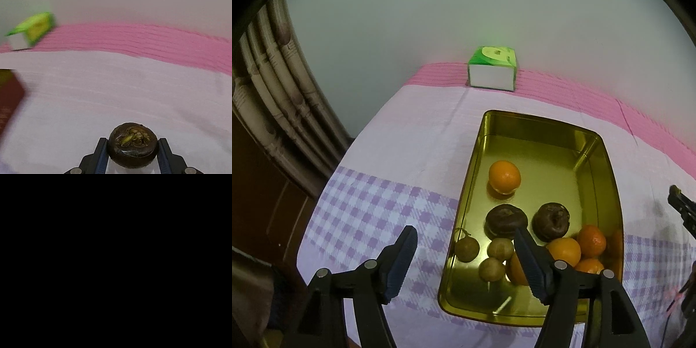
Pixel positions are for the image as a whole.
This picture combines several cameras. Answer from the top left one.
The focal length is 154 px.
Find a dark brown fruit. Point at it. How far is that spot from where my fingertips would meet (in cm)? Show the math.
Where the fingertips would meet: at (133, 145), depth ~ 12.9 cm
Dark brown fruit: at (133, 145), depth ~ 10.8 cm
Ahead = object depth - fingertip depth = 10.8 - 12.9 = -2.1 cm
Right of the fingertips ~ -0.1 cm
Down from the fingertips ~ -0.6 cm
Distance = sqrt(ahead**2 + right**2 + down**2) = sqrt((-2.1)**2 + (-0.1)**2 + (-0.6)**2) = 2.2 cm
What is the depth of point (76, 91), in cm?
21.4
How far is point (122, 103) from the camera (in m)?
0.20
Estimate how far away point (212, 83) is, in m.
0.21
